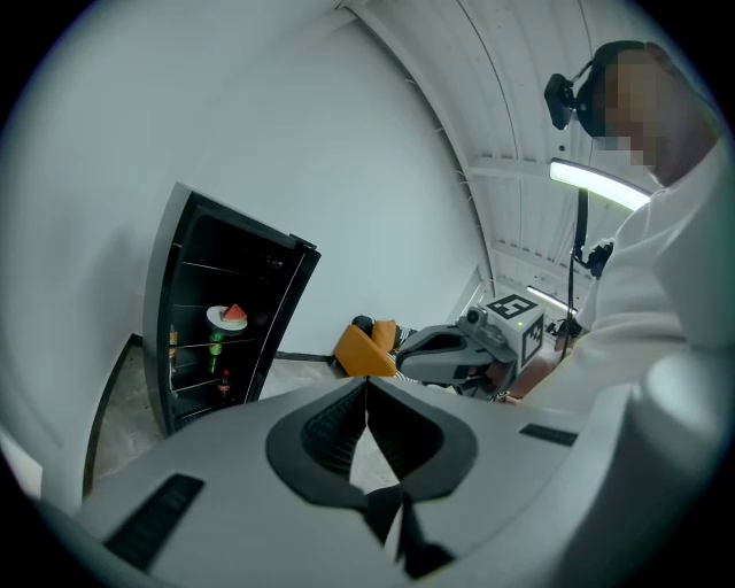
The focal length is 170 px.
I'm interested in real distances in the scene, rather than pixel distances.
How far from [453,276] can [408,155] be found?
5.926ft

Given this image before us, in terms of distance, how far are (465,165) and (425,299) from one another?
1644 millimetres

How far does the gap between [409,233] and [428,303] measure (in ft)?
3.908

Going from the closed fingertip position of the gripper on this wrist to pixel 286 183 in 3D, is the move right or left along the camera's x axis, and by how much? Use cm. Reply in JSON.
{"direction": "left", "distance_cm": 46.4}

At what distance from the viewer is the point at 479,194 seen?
169.1 centimetres

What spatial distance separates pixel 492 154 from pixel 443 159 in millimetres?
499

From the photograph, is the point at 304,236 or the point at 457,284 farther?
the point at 457,284

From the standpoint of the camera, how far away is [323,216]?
3.407ft

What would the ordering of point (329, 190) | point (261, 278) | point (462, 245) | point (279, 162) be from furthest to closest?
point (462, 245), point (329, 190), point (279, 162), point (261, 278)

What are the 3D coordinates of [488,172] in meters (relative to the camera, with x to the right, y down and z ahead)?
(1.186, -1.191, 1.299)

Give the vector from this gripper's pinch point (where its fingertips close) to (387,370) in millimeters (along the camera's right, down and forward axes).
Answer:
(153, 591, 1258)

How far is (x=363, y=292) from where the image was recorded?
1.576 m

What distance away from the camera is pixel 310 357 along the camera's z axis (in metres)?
1.615

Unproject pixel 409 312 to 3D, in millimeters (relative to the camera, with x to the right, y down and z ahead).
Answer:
(532, 255, 2196)

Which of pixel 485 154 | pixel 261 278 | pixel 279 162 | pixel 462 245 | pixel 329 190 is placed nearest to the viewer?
pixel 261 278

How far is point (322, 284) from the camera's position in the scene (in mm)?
1289

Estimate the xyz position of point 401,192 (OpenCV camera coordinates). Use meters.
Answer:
(0.268, -0.821, 1.277)

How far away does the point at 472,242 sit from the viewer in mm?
2346

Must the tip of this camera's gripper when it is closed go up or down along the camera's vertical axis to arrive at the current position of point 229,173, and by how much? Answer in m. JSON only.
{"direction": "up", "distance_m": 0.656}

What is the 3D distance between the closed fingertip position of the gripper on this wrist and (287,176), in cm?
108.7

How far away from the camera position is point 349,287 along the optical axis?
1458mm

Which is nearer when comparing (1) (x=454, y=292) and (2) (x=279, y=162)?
(2) (x=279, y=162)

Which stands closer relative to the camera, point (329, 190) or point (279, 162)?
point (279, 162)

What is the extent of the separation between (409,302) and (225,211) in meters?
1.991

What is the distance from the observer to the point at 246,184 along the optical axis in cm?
70.5

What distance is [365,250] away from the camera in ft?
4.483

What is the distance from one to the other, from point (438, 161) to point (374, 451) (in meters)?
2.500
